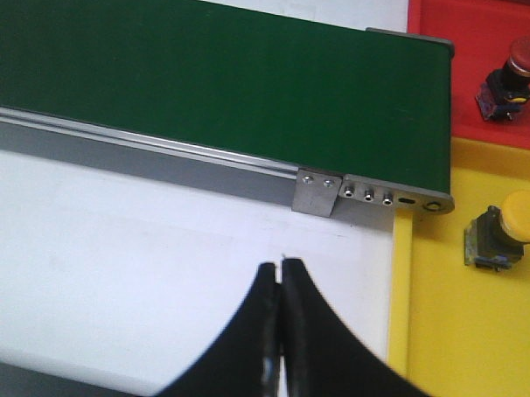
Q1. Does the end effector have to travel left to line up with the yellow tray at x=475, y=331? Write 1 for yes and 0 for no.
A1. 0

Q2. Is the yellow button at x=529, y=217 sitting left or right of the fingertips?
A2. Hmm, right.

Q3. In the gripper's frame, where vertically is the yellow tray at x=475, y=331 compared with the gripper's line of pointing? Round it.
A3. Move 15 cm down.

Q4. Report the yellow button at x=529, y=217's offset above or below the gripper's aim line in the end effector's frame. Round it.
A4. Move 6 cm down.

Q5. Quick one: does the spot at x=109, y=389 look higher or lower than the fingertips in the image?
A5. The spot at x=109, y=389 is lower in the image.

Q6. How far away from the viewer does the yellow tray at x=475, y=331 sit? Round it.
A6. Looks like 33 cm.

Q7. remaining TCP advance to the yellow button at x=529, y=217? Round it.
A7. Roughly 17 cm.

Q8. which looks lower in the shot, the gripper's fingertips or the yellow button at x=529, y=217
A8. The gripper's fingertips are lower in the shot.

